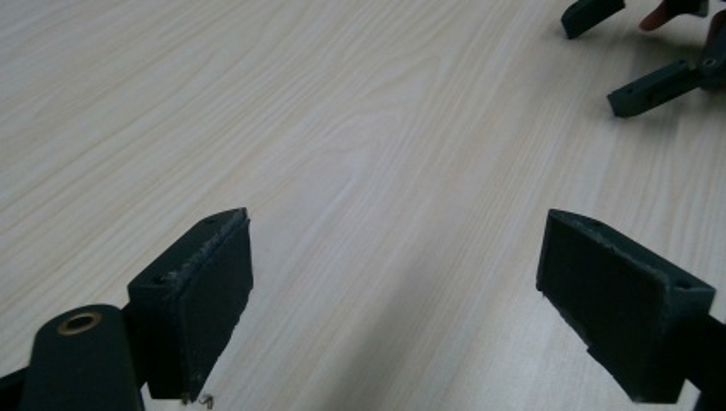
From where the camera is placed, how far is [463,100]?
249 millimetres

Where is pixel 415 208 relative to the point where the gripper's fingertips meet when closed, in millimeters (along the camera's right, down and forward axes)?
(19, -6, 89)

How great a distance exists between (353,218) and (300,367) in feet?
0.252

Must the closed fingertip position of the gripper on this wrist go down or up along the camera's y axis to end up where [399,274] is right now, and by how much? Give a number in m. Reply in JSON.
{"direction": "down", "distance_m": 0.026}

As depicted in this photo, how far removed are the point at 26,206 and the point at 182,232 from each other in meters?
0.088

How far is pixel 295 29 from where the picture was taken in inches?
11.27

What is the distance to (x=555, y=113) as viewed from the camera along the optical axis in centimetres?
24.4

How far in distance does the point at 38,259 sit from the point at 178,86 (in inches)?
5.20

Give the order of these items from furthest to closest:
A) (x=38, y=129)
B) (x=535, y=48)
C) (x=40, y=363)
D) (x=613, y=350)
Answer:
(x=535, y=48)
(x=38, y=129)
(x=613, y=350)
(x=40, y=363)

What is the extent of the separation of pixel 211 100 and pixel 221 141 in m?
0.038

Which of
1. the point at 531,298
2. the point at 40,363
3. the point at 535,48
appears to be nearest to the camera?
the point at 40,363

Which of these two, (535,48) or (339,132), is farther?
(535,48)

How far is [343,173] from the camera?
0.213 m

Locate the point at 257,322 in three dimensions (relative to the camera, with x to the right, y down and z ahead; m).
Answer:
(-0.048, 0.053, 0.168)

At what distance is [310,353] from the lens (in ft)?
0.531

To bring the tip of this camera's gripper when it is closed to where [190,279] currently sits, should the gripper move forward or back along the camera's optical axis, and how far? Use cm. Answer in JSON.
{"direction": "back", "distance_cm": 4.6}

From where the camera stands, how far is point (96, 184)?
0.675 ft

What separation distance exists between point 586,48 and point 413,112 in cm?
15.7

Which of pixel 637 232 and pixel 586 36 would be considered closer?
pixel 637 232

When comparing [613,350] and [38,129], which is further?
[38,129]

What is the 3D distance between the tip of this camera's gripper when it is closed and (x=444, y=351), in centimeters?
8.0

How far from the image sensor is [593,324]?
79 millimetres

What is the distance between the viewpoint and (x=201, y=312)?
7.0 cm

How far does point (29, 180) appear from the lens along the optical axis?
206 millimetres

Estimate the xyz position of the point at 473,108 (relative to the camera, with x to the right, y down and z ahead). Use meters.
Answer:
(0.073, -0.064, 0.244)

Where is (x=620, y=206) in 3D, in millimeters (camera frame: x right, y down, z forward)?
(145, 0, 207)
